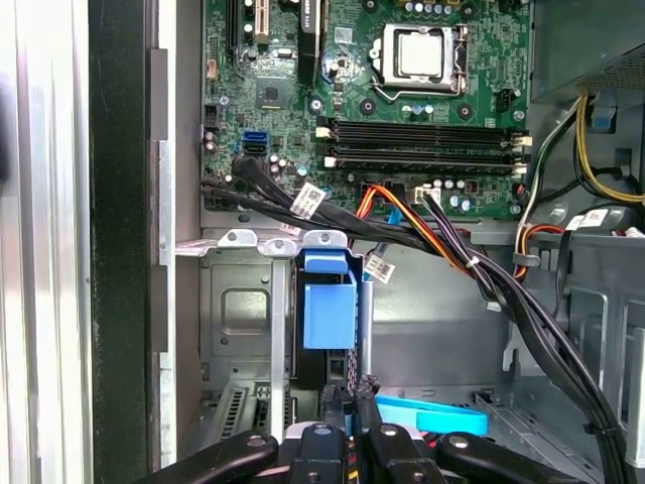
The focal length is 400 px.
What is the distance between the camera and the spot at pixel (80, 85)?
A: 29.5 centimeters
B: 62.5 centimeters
A

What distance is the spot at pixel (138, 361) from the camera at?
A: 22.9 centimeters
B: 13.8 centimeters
B

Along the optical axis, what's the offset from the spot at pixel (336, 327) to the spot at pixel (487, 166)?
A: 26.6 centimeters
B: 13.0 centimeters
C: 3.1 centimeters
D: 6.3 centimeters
B

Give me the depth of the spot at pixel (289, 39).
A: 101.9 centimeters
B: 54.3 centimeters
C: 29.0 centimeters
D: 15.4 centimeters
C

